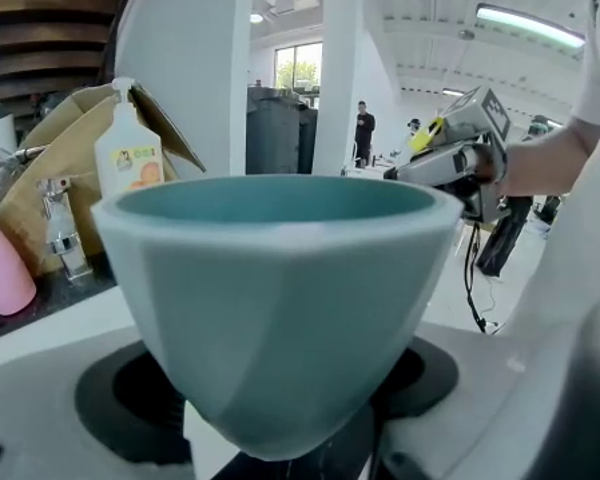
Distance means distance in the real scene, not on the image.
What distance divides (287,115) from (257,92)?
0.855ft

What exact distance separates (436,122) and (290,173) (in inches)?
46.02

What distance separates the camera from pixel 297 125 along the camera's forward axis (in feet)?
4.034

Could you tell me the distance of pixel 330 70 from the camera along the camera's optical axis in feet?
3.758

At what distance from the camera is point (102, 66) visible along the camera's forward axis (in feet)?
2.796

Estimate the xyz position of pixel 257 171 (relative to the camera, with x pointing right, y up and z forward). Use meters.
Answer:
(-0.234, 0.383, 1.066)

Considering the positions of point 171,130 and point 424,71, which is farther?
point 424,71

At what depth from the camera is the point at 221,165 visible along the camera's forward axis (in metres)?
0.806

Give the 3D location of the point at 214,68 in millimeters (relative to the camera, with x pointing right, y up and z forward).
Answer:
(-337, 723, 622)

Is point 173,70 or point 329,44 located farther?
point 329,44

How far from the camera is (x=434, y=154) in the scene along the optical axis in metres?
0.187

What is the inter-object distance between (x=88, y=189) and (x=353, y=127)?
1.566 m

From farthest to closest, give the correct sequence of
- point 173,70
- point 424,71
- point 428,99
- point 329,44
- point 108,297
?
1. point 428,99
2. point 424,71
3. point 329,44
4. point 173,70
5. point 108,297

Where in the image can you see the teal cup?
(281, 296)

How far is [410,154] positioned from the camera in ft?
0.646

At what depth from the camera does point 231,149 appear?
757 millimetres

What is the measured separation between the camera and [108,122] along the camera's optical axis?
0.182 metres

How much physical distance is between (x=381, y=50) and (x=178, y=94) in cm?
326.5
